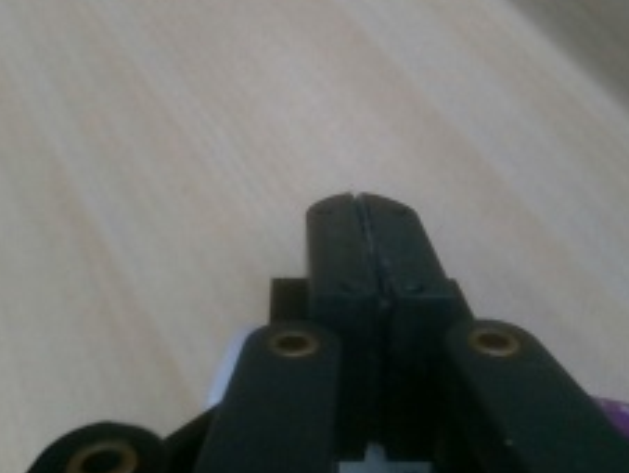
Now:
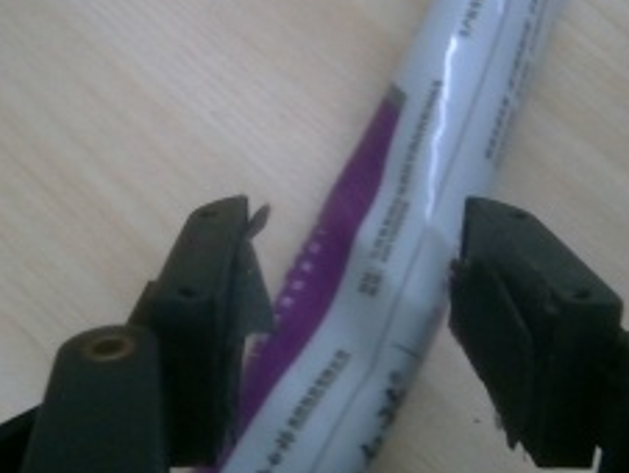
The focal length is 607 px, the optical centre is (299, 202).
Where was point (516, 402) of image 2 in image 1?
on the gripper
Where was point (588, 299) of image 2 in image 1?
on the gripper
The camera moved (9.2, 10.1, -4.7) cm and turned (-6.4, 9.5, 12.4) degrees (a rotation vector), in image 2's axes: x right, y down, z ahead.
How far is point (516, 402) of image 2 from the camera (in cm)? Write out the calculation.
Same point in image 1: it moves with the camera, so can't triangulate
Depth by eye ≈ 7.8 cm
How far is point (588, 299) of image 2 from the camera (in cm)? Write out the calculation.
Same point in image 1: it moves with the camera, so can't triangulate
Depth by eye ≈ 7.0 cm
